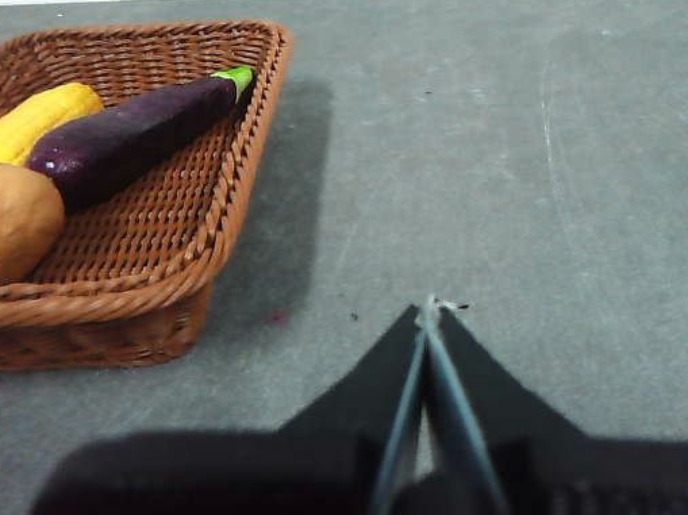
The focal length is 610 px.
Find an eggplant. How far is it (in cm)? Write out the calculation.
Position in the image: (93, 154)
Edges: (127, 100), (166, 157)
Span in pixels = sqrt((166 - 127)^2 + (157 - 100)^2) = 69 px
Actual span ≈ 3.9 cm
Distance = focal length * actual span / span in pixels = 610 * 3.9 / 69 = 34.5 cm
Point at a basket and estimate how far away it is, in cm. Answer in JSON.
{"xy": [118, 296], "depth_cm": 21.4}
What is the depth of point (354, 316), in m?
0.291
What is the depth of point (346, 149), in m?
0.416
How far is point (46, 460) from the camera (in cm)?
23.0
